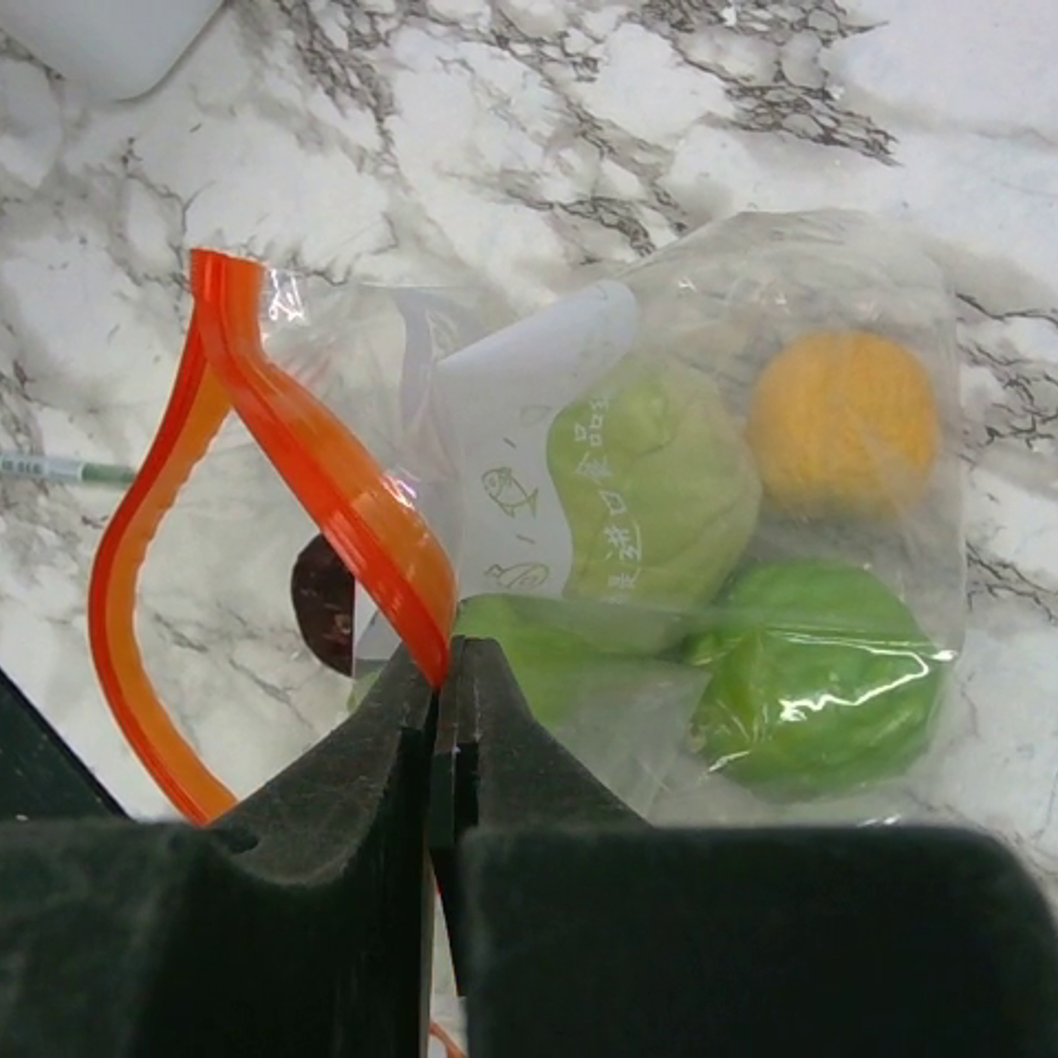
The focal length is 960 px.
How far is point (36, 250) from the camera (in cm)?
45.5
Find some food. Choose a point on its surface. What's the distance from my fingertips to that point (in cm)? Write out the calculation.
Where the fingertips would meet: at (450, 653), depth ≈ 14.9 cm
Food: at (840, 424), depth ≈ 28.8 cm
Forward = object depth - fingertip depth = 28.8 - 14.9 = 13.9 cm
Right of the fingertips ≈ 11.2 cm
Down from the fingertips ≈ -5.2 cm
Distance = sqrt(forward^2 + right^2 + down^2) = sqrt(13.9^2 + 11.2^2 + (-5.2)^2) = 18.6 cm
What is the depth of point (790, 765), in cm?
26.9
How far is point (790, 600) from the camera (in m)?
0.273
